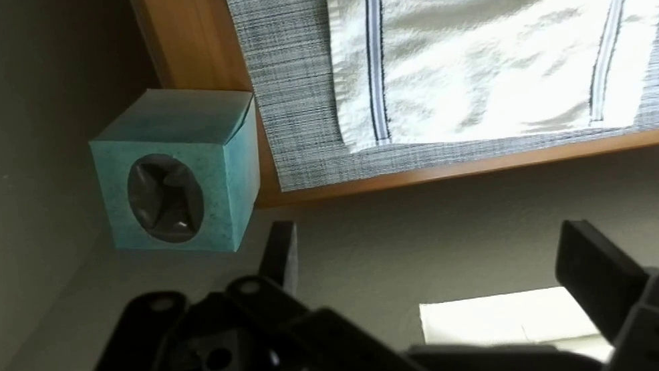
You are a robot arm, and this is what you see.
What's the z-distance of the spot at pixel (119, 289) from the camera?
~61.6 centimeters
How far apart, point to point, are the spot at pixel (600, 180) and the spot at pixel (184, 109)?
~49.8 centimeters
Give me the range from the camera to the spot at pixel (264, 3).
~46.4 centimeters
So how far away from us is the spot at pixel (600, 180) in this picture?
~60.3 centimeters
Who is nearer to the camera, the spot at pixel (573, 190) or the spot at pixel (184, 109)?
the spot at pixel (184, 109)
